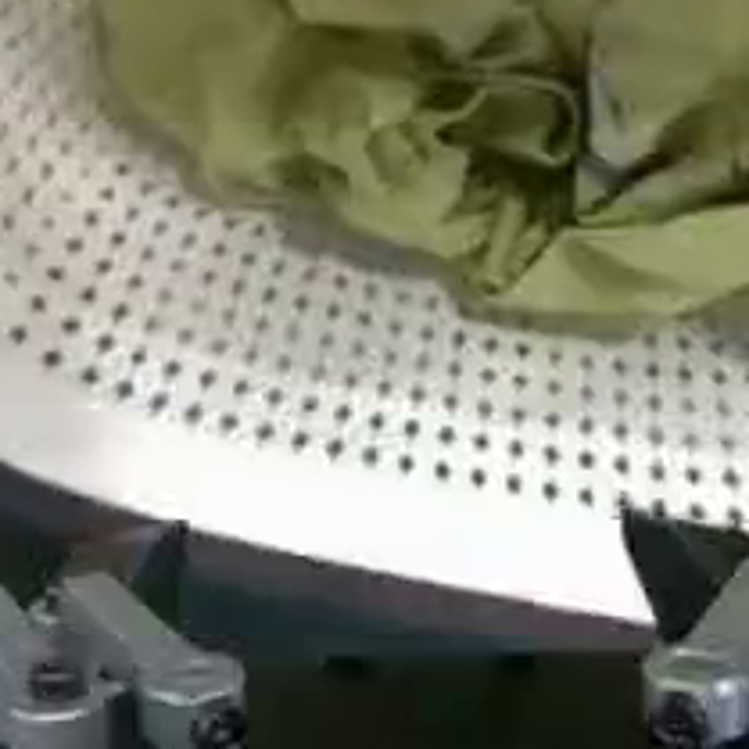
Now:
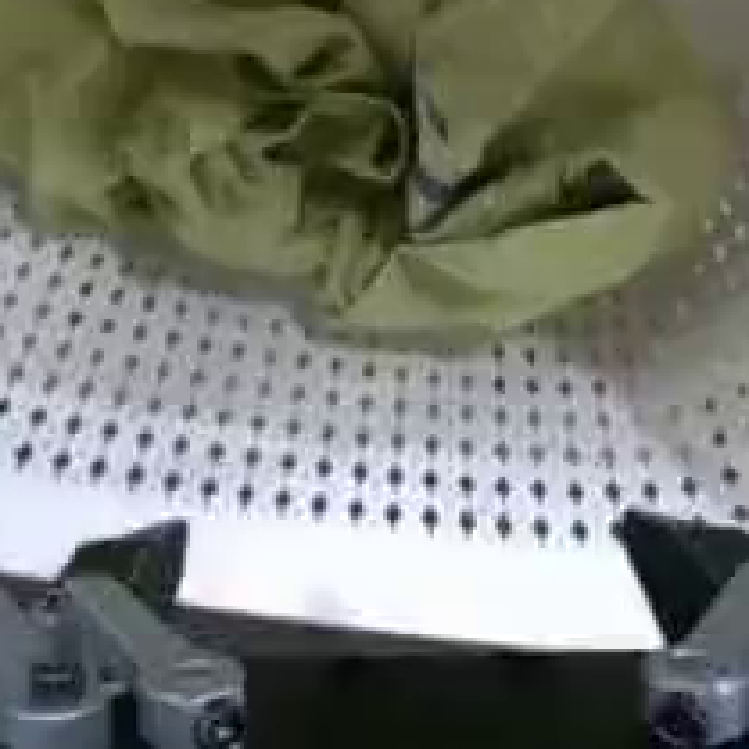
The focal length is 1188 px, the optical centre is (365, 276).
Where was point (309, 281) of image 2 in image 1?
[468, 260]
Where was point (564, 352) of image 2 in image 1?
[718, 342]
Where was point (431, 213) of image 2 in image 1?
[599, 197]
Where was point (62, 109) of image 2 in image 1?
[236, 84]
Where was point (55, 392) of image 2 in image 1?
[222, 356]
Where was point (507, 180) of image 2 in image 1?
[678, 167]
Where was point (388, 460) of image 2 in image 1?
[544, 438]
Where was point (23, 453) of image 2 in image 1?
[192, 413]
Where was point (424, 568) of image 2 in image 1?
[582, 543]
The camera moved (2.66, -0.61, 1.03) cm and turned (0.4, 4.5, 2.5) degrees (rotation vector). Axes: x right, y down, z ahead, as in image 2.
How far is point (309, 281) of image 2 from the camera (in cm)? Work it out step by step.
Same point in image 1: (468, 260)
Lens distortion: small
Corrected for the turn = (468, 260) rotated by (-0.4, -4.5, -2.5) degrees = (374, 266)
Shift in x = 374 - 309 = 65 px
Pixels from centre = 374 - 365 = 9 px
Depth = (focal length × move right - pixels from centre × move ahead) / shift = (1188 × 2.66 - 9 × 1.03) / 65 = (3160.08 - 9.27) / 65 = 3150.81 / 65 = 48.5 cm
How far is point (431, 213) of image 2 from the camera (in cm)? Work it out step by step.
Same point in image 1: (599, 197)
Lens distortion: small
Corrected for the turn = (599, 197) rotated by (-0.4, -4.5, -2.5) degrees = (500, 198)
Shift in x = 500 - 431 = 69 px
Pixels from centre = 500 - 365 = 135 px
Depth = (focal length × move right - pixels from centre × move ahead) / shift = (1188 × 2.66 - 135 × 1.03) / 69 = (3160.08 - 139.05) / 69 = 3021.03 / 69 = 43.8 cm
